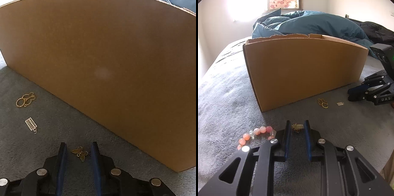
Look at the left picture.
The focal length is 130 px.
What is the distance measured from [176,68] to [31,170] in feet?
0.40

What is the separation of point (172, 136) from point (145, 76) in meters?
0.04

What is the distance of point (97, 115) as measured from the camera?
114mm

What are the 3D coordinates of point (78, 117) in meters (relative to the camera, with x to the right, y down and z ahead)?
(-0.020, 0.019, 0.127)

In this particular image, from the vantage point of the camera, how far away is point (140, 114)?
81mm

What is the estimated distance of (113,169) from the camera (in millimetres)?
75

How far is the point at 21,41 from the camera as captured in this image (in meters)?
0.10

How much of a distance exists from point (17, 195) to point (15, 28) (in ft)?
0.44

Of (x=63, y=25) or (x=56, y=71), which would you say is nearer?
(x=63, y=25)

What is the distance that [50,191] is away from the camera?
56 millimetres

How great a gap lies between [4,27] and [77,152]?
6.02 inches

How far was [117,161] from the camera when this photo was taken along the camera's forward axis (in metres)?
0.10

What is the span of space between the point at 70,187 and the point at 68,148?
34 mm

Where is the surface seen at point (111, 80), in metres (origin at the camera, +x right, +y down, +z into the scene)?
(0.008, -0.010, 0.077)

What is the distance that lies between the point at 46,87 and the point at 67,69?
6.3 centimetres

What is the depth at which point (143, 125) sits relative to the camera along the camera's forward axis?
0.09 metres

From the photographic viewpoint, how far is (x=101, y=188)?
0.206 feet

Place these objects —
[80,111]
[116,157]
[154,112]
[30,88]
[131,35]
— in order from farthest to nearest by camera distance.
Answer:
[30,88] > [80,111] > [116,157] > [154,112] > [131,35]

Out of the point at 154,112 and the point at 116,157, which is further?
the point at 116,157

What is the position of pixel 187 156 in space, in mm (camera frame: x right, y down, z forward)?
(67, 39, 73)

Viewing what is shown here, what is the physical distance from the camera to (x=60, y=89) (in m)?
0.12

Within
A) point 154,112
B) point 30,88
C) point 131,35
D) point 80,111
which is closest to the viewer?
point 131,35
